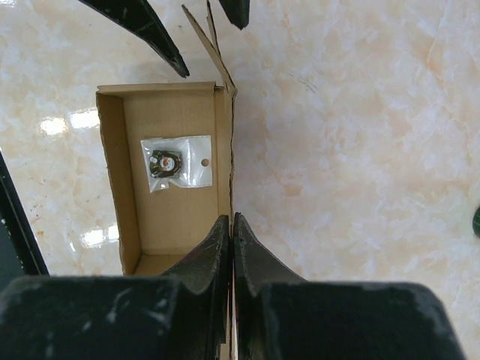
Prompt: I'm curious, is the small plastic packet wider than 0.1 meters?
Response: No

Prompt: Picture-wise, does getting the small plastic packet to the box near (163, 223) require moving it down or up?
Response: Down

